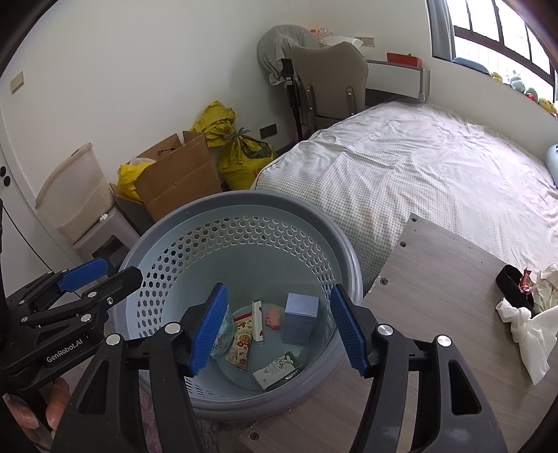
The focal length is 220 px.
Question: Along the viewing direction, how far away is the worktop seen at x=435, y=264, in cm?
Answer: 18.9 cm

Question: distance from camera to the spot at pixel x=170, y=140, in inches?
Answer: 39.9 in

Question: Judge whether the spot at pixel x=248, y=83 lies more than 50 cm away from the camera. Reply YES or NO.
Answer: YES

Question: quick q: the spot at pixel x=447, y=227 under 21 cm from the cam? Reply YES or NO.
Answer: NO

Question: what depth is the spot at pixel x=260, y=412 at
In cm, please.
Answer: 10.8 cm

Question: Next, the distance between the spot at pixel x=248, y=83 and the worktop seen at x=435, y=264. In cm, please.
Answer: 150.2 cm

